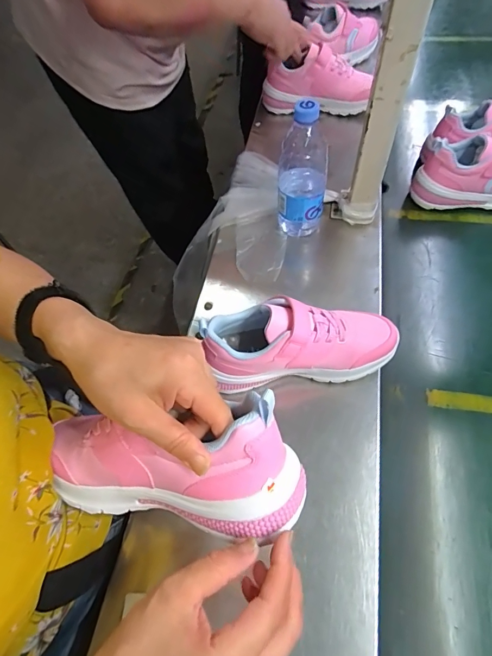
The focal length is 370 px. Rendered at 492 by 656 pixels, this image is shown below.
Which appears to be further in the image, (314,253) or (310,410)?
(314,253)

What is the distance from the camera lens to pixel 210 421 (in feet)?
0.832

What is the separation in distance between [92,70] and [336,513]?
0.886m

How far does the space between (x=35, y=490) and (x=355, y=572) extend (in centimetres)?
31.2

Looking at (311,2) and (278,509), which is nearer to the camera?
(278,509)

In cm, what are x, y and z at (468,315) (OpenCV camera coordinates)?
(33.6, -1.9, 55.9)

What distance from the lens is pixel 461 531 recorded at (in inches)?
16.17

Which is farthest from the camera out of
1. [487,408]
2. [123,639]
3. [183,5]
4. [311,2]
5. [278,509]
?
[311,2]

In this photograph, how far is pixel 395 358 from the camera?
20.72 inches

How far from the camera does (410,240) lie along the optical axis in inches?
26.03

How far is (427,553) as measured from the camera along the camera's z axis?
40.9cm

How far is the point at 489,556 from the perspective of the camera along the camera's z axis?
1.301ft

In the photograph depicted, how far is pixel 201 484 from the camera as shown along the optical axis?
26.7 centimetres

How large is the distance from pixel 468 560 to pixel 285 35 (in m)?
0.869

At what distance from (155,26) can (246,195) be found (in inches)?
10.90

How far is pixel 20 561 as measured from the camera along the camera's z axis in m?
0.266

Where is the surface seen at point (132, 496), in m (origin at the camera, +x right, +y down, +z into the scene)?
(-0.094, 0.139, 0.307)

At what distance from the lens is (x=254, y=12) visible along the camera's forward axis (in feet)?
2.113

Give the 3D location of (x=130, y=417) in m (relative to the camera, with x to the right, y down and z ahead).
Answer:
(-0.074, 0.057, 0.237)

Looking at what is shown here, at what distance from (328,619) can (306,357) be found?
256mm

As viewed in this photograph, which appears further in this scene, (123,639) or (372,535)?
(372,535)

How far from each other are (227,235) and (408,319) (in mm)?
330

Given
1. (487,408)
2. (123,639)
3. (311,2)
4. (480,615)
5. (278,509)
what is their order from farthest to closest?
1. (311,2)
2. (487,408)
3. (480,615)
4. (278,509)
5. (123,639)
